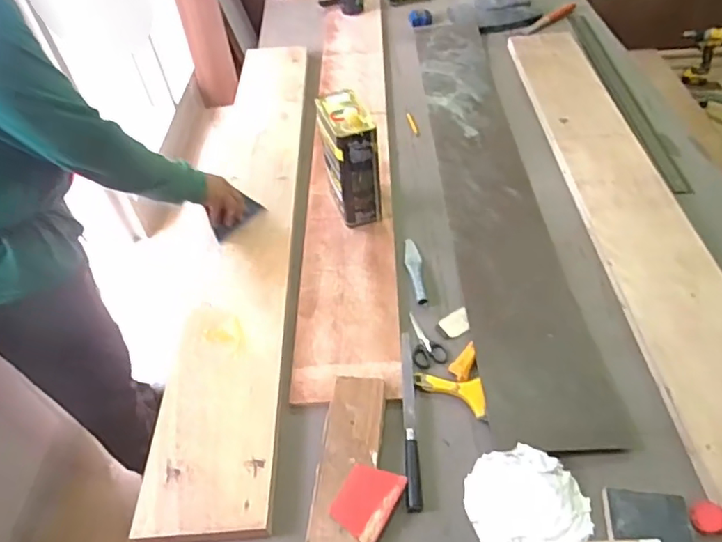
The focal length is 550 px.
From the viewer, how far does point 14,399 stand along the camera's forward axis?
1.419 metres

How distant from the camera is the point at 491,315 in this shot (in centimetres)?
104.0

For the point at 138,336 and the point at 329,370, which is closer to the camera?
the point at 329,370

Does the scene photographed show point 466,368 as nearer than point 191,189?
Yes

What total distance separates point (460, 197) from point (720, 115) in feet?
5.906

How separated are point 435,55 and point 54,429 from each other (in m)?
1.574

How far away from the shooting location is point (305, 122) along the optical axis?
5.115 ft

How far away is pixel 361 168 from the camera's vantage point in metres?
1.163

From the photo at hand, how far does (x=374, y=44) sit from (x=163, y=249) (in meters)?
1.205

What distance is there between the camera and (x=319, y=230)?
1275 mm

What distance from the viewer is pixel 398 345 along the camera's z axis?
101.1 cm

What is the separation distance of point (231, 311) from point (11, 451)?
0.788 metres

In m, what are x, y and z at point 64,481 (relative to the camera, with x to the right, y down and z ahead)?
(-0.784, 0.558, 1.467)

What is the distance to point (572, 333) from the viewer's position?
975 mm

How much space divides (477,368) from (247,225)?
24.43 inches

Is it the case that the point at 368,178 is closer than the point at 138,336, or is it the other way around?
the point at 368,178

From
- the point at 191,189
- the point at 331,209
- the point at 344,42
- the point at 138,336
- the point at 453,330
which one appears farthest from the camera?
the point at 138,336

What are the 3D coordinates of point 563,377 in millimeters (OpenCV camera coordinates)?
(348, 183, 921)

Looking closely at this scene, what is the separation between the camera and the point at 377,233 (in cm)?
124.7

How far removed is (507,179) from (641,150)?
1.051ft

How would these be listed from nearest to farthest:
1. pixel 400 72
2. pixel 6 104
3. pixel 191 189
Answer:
pixel 6 104, pixel 191 189, pixel 400 72

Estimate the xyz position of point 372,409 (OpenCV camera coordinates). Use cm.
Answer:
(2.0, 23.1, 90.9)

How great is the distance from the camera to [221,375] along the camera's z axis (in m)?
0.972
